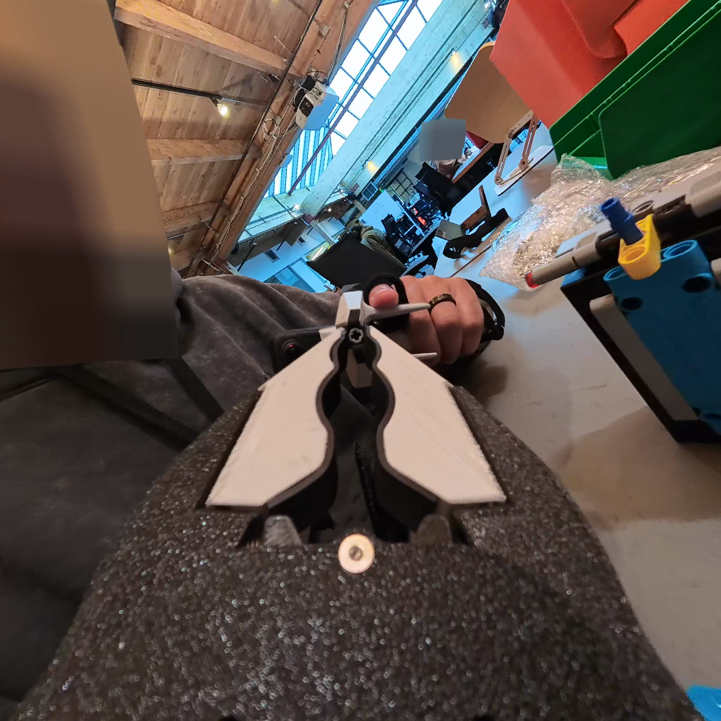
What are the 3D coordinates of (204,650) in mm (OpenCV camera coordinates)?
(-21, 40, 41)

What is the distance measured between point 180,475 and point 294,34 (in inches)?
222.00

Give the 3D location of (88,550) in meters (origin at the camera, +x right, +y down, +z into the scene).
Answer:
(-0.186, 0.130, 0.207)

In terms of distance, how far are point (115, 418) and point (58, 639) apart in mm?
144

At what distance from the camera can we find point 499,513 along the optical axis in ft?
0.202

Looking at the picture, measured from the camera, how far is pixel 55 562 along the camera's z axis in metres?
0.197

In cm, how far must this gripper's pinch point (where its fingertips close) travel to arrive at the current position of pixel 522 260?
32.3

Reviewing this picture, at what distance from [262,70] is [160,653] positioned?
5101 mm

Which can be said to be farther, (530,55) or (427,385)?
(530,55)

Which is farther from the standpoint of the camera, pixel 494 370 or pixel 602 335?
pixel 494 370

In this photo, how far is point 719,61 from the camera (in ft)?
0.860

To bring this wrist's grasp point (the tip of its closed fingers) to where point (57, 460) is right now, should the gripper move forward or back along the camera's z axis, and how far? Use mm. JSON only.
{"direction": "forward", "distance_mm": 73}

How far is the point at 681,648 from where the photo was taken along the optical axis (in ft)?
0.347

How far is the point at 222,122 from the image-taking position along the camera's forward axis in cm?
404.7

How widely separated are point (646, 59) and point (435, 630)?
67.4 cm

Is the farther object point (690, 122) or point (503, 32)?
point (503, 32)

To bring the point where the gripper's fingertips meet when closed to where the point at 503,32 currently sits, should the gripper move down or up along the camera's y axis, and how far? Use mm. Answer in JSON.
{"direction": "up", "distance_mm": 582}

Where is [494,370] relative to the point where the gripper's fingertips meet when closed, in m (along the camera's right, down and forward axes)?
(0.135, 0.026, 0.151)

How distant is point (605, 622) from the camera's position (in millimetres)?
47

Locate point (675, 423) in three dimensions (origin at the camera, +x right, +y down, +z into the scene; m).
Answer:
(0.146, 0.029, 0.140)

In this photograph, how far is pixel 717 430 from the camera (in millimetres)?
126

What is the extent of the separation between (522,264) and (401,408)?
0.369 metres

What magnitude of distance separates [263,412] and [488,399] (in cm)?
24.2

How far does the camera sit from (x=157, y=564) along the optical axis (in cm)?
5.4

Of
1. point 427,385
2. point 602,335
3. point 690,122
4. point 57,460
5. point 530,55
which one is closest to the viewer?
point 427,385

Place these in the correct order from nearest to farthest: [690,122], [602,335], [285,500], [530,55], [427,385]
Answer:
[285,500], [427,385], [602,335], [690,122], [530,55]

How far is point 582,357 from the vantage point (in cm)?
23.2
